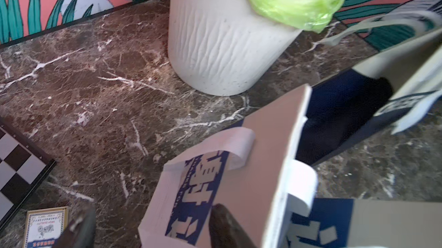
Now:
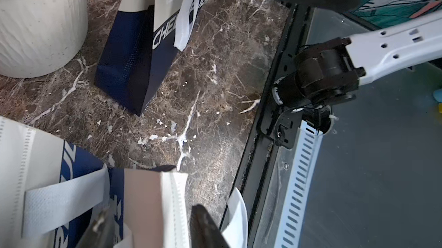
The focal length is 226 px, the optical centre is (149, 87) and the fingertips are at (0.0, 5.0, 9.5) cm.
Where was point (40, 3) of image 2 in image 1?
[272, 38]
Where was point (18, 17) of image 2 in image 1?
[250, 41]
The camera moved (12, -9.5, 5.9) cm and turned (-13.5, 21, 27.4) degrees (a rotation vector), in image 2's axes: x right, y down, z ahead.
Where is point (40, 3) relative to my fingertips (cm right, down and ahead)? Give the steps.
Match in image 1: (272, 38)
Lens distortion: small
Corrected for the turn = (272, 38) rotated by (13.5, -21, -27.4) degrees = (141, -46)
Parallax in x = 141 - 40 = 101 px
Pixels from centre = 141 - 149 = -8 px
Depth = (focal length * move right - pixels from centre * move ahead) / parallax = (226 * 12 - (-8) * 5.9) / 101 = (2712 - (-47.2)) / 101 = 2759.2 / 101 = 27.3 cm
Right of the camera ≈ -13.2 cm
Down from the camera ≈ -9.5 cm
Offset = (right, down, depth) - fingertips = (-13.2, -9.5, 27.3) - (0.0, 5.0, 9.5) = (-13.2, -14.5, 17.8) cm
Would closing now pinch that exact spot? no
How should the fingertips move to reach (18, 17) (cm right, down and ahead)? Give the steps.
Match in image 1: (250, 41)
Lens distortion: small
Corrected for the turn = (250, 41) rotated by (13.5, -21, -27.4) degrees = (124, -35)
Parallax in x = 124 - 18 = 106 px
Pixels from centre = 124 - 149 = -25 px
Depth = (focal length * move right - pixels from centre * move ahead) / parallax = (226 * 12 - (-25) * 5.9) / 106 = (2712 - (-147.5)) / 106 = 2859.5 / 106 = 27.0 cm
Right of the camera ≈ -15.7 cm
Down from the camera ≈ -7.8 cm
Offset = (right, down, depth) - fingertips = (-15.7, -7.8, 27.0) - (0.0, 5.0, 9.5) = (-15.7, -12.8, 17.5) cm
Would closing now pinch that exact spot? no
